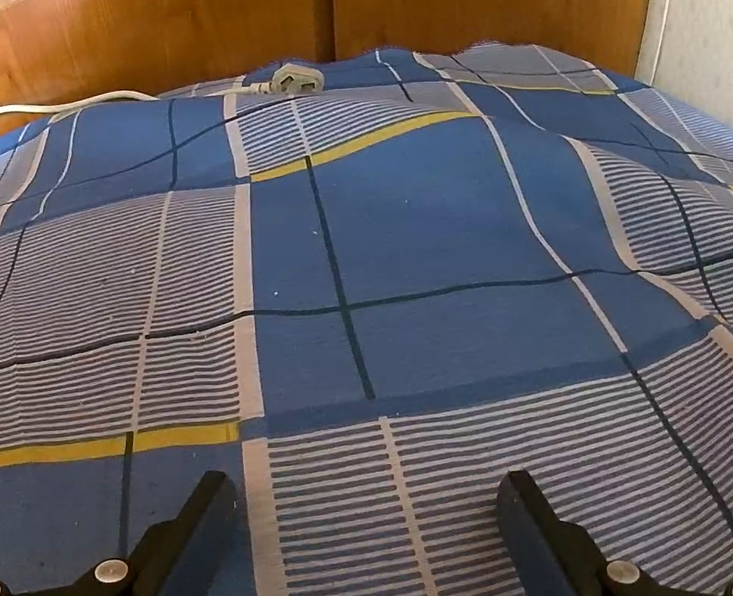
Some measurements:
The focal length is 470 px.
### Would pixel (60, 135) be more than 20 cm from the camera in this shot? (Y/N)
Y.

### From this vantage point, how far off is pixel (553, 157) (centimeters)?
20 cm.

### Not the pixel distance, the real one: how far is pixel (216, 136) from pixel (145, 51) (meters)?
0.21 m.

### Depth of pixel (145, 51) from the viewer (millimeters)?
358 mm.

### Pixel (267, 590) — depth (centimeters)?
9 cm.

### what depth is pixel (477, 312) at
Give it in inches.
6 in.

